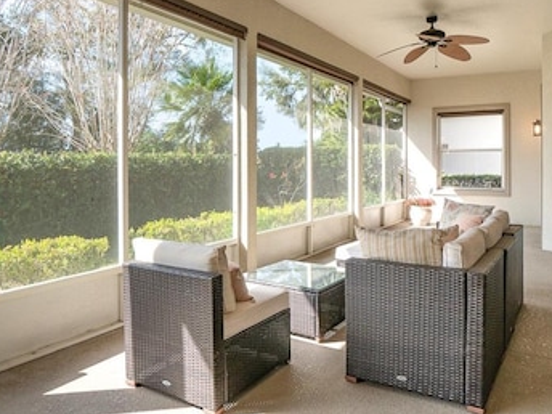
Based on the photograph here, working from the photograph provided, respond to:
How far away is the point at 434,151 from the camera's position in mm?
9581

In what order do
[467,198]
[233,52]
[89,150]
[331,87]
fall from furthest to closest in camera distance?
[467,198], [331,87], [233,52], [89,150]

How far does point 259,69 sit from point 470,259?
3393mm

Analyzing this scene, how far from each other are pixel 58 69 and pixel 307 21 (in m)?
3.48

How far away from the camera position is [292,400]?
2.50 meters

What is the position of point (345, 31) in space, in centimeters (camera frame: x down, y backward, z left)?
(-243, -619, -96)

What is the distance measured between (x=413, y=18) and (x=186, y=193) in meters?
3.62

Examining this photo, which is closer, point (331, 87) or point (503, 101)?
point (331, 87)

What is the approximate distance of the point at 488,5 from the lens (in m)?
5.03

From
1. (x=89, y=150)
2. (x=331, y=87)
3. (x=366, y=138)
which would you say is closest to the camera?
(x=89, y=150)

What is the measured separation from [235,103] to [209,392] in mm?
3030

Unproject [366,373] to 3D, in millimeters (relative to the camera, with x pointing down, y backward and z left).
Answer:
(902, -2641, -503)

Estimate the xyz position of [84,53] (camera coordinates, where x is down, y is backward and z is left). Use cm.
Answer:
(-110, -328, 137)

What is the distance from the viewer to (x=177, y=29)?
13.1 ft

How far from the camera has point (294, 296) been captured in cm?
339

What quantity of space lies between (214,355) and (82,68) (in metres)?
2.22

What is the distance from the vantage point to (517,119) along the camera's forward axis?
28.8ft

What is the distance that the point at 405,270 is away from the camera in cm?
247

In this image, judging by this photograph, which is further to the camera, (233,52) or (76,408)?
(233,52)

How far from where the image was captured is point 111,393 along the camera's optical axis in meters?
2.63

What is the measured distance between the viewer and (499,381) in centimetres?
268

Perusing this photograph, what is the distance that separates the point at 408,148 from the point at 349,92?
3153mm

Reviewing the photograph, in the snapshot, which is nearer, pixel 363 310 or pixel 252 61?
pixel 363 310
